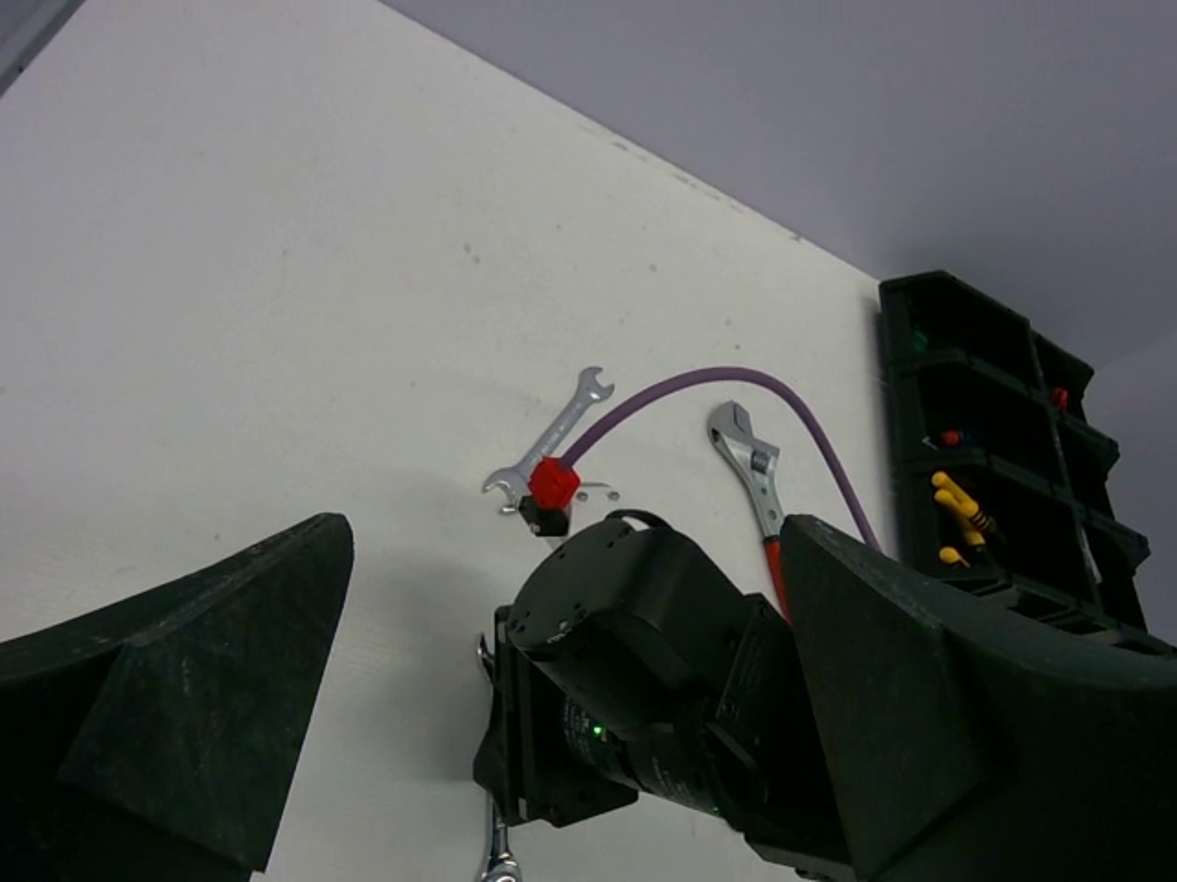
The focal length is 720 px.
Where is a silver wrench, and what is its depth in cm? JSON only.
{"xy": [512, 478], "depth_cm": 49.4}
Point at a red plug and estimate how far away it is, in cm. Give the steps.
Position in the image: (554, 486)
Endpoints: (537, 506), (564, 469)
Span in the image = sqrt((564 - 537)^2 + (506 - 469)^2) = 46 px
Real span: about 2.4 cm
Depth = focal length * real span / span in the image = 720 * 2.4 / 46 = 37.6 cm
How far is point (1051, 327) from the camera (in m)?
0.898
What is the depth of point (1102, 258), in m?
0.796
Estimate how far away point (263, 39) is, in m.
0.550
